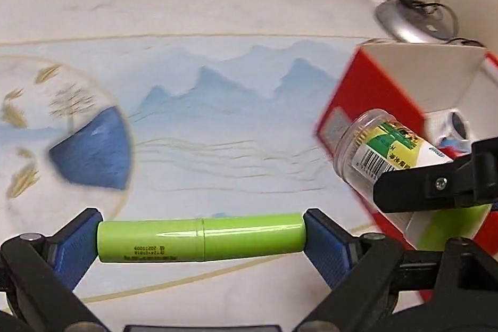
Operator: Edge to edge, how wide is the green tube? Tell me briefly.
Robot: In reality, the green tube is 1.5 cm wide.
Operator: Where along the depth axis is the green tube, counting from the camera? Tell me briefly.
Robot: The camera sees the green tube at a depth of 13.4 cm.
